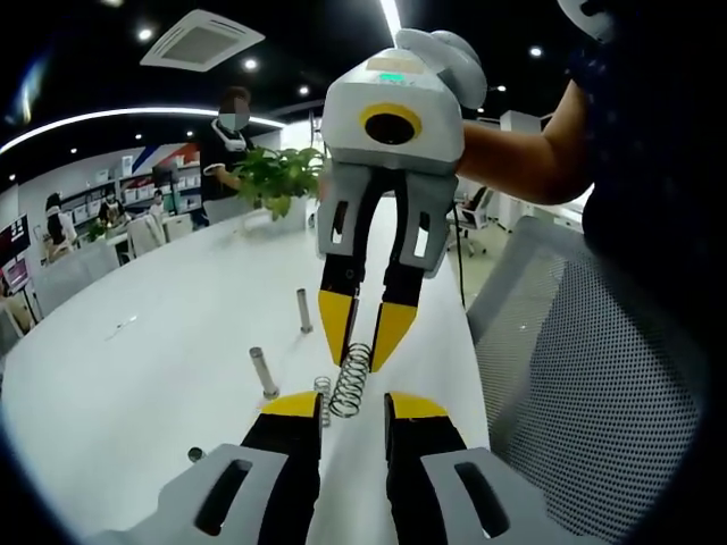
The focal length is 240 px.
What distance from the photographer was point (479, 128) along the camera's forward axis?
198 millimetres

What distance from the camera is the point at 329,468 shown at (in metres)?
0.14

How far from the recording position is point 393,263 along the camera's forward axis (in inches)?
5.32

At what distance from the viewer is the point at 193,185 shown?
133.04 inches

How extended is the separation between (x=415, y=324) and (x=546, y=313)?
0.566 feet

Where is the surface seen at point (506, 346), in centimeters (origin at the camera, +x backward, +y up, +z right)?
(-24.8, -8.0, 17.9)

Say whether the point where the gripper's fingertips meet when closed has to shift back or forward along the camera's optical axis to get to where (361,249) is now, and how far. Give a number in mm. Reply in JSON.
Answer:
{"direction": "forward", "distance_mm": 30}

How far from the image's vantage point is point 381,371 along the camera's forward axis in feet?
0.78

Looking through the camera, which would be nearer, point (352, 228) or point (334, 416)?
point (352, 228)

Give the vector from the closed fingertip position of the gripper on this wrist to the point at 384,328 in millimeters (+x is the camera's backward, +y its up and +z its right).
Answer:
(-18, 32, 10)

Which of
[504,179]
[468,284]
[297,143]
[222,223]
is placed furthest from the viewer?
[297,143]

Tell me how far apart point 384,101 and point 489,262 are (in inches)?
126.15

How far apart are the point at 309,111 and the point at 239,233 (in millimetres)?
4574

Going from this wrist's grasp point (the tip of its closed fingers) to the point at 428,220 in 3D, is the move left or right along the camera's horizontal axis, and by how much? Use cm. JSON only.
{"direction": "right", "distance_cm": 3.7}

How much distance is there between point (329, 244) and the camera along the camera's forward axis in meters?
0.14

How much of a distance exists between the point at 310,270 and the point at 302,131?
5158 millimetres

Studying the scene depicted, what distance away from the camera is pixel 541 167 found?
0.20 m

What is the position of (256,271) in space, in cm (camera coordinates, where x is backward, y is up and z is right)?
(-48.9, 2.1, -22.7)

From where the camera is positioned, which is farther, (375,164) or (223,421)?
(223,421)

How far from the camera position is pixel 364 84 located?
0.246 feet

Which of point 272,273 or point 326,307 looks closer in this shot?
point 326,307

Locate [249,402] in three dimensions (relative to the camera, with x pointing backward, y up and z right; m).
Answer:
(-0.193, -0.117, -0.107)

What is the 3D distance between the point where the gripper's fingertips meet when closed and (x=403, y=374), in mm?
132

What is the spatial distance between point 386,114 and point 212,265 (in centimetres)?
60.9

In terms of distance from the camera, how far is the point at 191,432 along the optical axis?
0.483 feet

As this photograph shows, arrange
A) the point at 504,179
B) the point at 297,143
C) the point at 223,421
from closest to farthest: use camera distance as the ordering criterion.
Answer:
the point at 223,421
the point at 504,179
the point at 297,143

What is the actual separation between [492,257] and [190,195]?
16.456 ft
